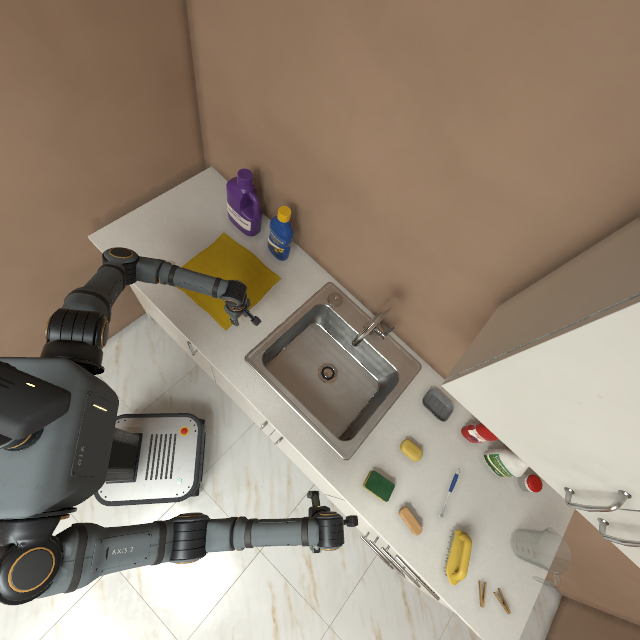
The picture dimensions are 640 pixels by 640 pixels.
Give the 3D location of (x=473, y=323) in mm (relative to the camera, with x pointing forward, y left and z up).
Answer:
(1144, -498, -11)

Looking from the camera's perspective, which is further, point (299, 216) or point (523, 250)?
point (299, 216)

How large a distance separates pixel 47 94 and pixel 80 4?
0.814 feet

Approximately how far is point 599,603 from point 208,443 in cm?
223.2

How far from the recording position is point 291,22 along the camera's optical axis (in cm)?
89.6

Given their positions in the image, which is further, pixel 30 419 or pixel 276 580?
pixel 276 580

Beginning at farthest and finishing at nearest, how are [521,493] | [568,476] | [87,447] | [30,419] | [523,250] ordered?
[521,493], [523,250], [568,476], [87,447], [30,419]

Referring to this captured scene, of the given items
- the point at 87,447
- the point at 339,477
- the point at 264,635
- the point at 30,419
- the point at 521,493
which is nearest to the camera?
the point at 30,419

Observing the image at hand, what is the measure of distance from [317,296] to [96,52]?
40.81 inches

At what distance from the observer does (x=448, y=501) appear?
1.279 meters

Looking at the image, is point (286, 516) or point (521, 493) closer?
point (521, 493)

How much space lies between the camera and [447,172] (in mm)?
870

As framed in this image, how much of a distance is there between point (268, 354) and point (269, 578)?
1272 mm

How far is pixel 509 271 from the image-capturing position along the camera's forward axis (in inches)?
36.63

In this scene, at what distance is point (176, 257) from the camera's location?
1432 mm

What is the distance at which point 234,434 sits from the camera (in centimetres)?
206.7

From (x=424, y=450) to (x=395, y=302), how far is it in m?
0.601

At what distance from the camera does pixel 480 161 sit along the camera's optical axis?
0.799 metres

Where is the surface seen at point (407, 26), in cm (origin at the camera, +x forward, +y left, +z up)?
(72.4, -18.0, 60.3)

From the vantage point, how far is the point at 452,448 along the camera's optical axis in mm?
1359

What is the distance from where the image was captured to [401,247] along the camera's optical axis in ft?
3.756

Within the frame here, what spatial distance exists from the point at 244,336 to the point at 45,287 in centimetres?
89.1

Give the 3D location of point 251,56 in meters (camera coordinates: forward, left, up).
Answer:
(1.058, 0.206, 0.791)
